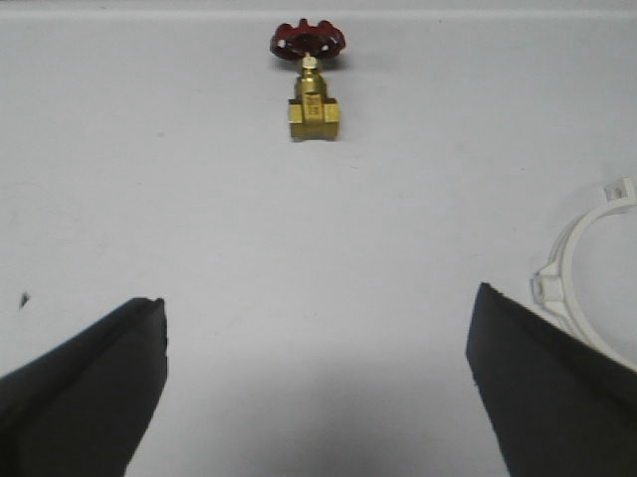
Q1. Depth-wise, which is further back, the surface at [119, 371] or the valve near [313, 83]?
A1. The valve near [313, 83] is the farther one.

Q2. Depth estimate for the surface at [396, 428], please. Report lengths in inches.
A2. Maybe 11.4 in.

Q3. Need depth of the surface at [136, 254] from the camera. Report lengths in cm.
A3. I'd say 31.8 cm.

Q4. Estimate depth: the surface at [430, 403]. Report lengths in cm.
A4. 29.5 cm or so.

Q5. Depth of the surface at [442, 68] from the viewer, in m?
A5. Estimated at 0.378 m.

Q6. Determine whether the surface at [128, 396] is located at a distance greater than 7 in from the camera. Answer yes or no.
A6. No.

